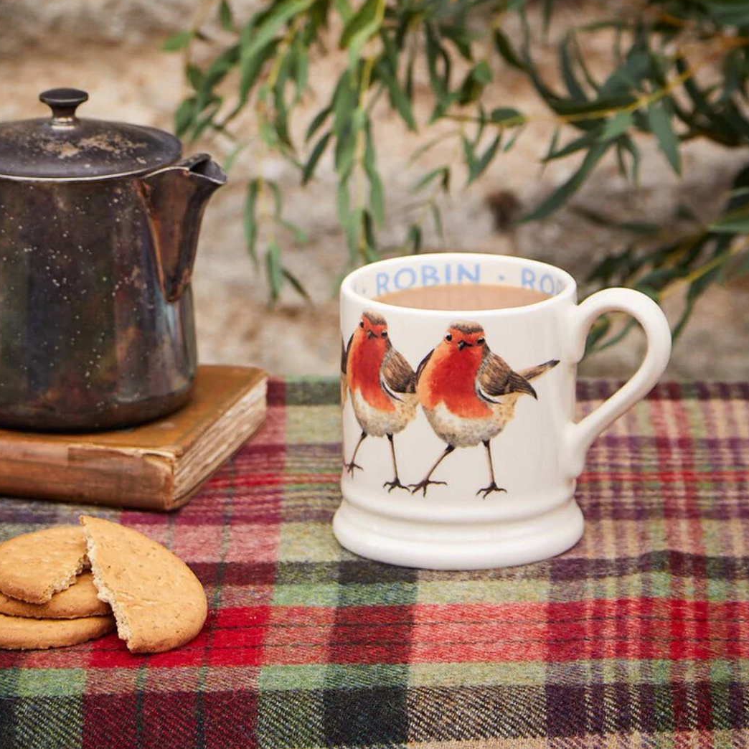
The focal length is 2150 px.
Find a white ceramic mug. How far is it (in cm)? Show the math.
Pixel: (471, 413)
Endpoints: (392, 562), (549, 265)
Size in the image = √((549 − 392)² + (562 − 265)²) = 336 px
Physical size ≈ 13.6 cm
Distance = focal length × physical size / size in the image = 2150 × 13.6 / 336 = 87.0 cm
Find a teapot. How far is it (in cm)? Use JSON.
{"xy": [52, 265], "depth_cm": 92.0}
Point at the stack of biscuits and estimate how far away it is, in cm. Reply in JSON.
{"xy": [68, 591], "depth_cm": 83.1}
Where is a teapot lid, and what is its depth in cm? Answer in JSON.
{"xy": [57, 145], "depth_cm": 92.9}
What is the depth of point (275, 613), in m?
0.851
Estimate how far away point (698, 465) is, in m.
0.983
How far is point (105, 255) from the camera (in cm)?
92.6
